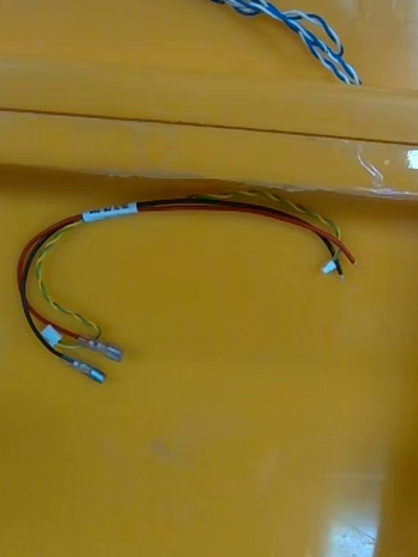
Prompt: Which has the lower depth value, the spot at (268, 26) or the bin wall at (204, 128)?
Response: The bin wall at (204, 128) is nearer.

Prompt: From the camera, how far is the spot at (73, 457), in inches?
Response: 10.5 inches or so.

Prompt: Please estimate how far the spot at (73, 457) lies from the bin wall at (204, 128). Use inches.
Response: Somewhere around 6.8 inches.

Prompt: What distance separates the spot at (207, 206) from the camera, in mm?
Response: Somewhere near 243 millimeters.

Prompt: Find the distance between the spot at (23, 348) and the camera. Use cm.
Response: 25.4 centimeters or so.

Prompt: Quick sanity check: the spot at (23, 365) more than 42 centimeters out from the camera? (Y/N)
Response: N

